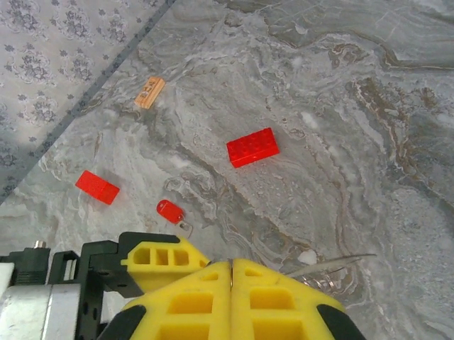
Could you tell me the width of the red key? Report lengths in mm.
24 mm
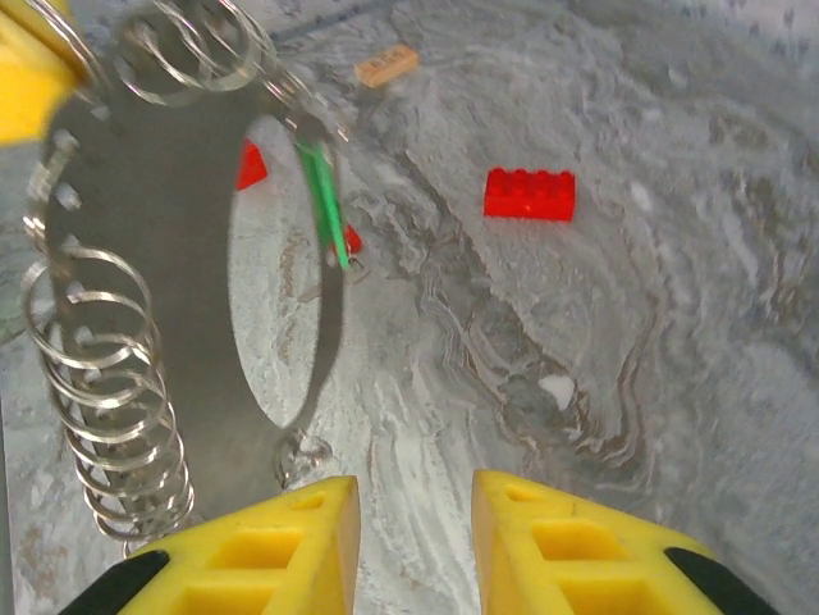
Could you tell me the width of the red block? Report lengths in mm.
35 mm
